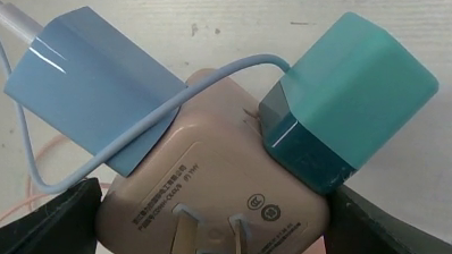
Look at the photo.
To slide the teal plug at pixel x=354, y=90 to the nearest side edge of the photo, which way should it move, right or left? right
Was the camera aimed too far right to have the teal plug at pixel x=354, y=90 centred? no
